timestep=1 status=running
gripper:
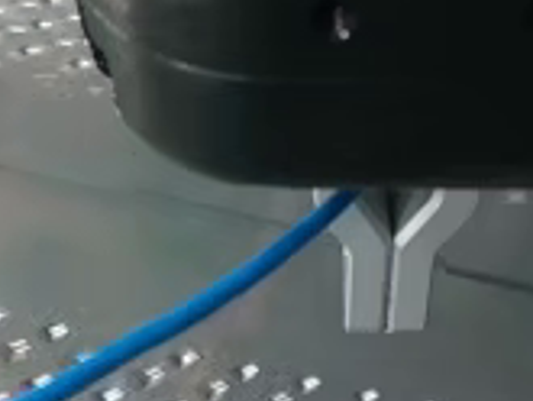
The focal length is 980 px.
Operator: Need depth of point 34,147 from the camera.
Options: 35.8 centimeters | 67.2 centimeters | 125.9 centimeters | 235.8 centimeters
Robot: 35.8 centimeters
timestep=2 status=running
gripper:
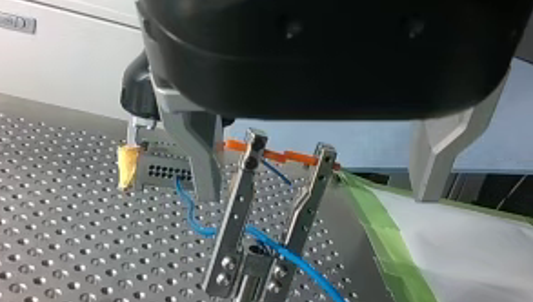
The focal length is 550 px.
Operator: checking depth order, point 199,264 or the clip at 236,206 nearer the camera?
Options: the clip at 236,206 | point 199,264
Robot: the clip at 236,206
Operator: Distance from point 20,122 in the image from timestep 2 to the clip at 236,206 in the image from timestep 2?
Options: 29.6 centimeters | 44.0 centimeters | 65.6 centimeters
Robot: 44.0 centimeters
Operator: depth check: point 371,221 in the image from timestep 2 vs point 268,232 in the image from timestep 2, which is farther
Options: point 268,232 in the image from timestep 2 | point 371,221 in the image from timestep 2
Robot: point 371,221 in the image from timestep 2
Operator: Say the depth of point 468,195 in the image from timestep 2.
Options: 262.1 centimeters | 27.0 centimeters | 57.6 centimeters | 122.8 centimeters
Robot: 122.8 centimeters
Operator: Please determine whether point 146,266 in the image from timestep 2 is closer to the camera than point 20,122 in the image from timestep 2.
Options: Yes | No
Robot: Yes
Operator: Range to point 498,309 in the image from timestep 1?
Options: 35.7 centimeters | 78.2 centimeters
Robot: 35.7 centimeters
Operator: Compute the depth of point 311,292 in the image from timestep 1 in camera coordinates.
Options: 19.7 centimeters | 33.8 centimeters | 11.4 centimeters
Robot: 33.8 centimeters
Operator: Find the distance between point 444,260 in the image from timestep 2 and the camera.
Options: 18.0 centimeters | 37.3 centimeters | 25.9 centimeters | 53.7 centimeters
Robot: 53.7 centimeters
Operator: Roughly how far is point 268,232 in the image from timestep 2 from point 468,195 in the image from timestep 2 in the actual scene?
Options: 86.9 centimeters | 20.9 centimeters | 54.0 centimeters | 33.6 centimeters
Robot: 86.9 centimeters
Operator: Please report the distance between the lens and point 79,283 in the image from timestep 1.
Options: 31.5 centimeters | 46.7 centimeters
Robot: 31.5 centimeters
